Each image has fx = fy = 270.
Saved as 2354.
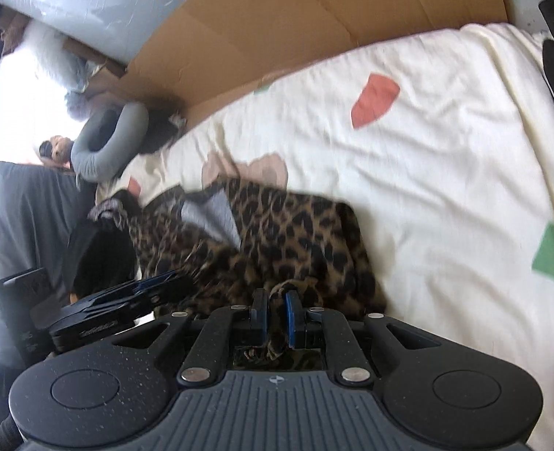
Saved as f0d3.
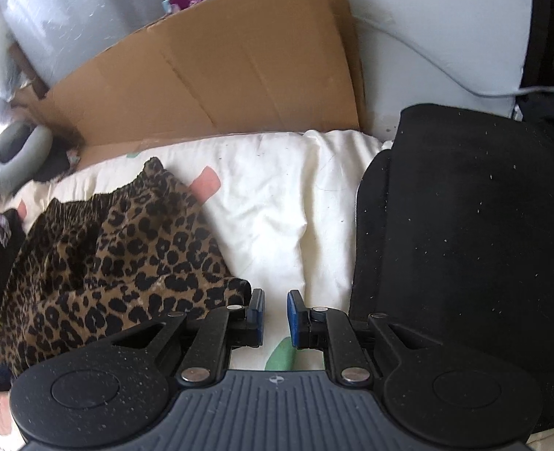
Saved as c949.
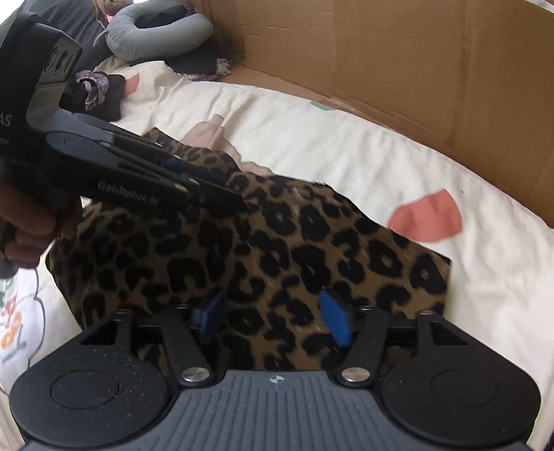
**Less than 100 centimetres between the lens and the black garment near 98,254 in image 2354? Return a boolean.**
True

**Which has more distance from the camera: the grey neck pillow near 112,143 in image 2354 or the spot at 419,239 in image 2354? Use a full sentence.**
Between the spot at 419,239 in image 2354 and the grey neck pillow near 112,143 in image 2354, the more distant from the lens is the grey neck pillow near 112,143 in image 2354.

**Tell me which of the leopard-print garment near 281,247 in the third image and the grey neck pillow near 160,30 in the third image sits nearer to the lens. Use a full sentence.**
Of the leopard-print garment near 281,247 in the third image and the grey neck pillow near 160,30 in the third image, the camera is closer to the leopard-print garment.

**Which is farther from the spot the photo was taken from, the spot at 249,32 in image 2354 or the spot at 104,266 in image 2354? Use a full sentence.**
Comparing how far the spot at 249,32 in image 2354 and the spot at 104,266 in image 2354 are from the camera, the farther is the spot at 104,266 in image 2354.

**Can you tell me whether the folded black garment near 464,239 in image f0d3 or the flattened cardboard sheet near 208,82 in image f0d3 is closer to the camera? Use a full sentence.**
Of the folded black garment near 464,239 in image f0d3 and the flattened cardboard sheet near 208,82 in image f0d3, the lower depth value goes to the folded black garment.

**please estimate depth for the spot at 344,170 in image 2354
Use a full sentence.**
The camera is separated from the spot at 344,170 in image 2354 by 25.2 centimetres.

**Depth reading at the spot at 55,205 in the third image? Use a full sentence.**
Measured from the camera, the spot at 55,205 in the third image is 12.9 centimetres away.

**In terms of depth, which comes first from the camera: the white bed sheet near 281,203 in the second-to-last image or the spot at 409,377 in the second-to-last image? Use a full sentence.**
Between the white bed sheet near 281,203 in the second-to-last image and the spot at 409,377 in the second-to-last image, the one more in the foreground is the spot at 409,377 in the second-to-last image.

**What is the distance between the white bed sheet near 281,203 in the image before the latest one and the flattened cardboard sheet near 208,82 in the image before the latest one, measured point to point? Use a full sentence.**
The distance separating the white bed sheet near 281,203 in the image before the latest one and the flattened cardboard sheet near 208,82 in the image before the latest one is roughly 19.5 centimetres.

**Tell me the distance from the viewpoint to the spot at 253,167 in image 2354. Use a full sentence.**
The spot at 253,167 in image 2354 has a depth from the camera of 35.2 centimetres.

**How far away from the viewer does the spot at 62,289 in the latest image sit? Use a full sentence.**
The spot at 62,289 in the latest image sits 16.0 centimetres from the camera.

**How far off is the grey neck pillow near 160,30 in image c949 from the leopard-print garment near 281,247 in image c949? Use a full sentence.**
The Euclidean distance from the leopard-print garment near 281,247 in image c949 to the grey neck pillow near 160,30 in image c949 measures 60.7 centimetres.

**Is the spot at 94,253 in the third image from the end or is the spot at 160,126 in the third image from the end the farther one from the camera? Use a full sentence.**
Of the pair the spot at 94,253 in the third image from the end and the spot at 160,126 in the third image from the end, the one farther out is the spot at 160,126 in the third image from the end.

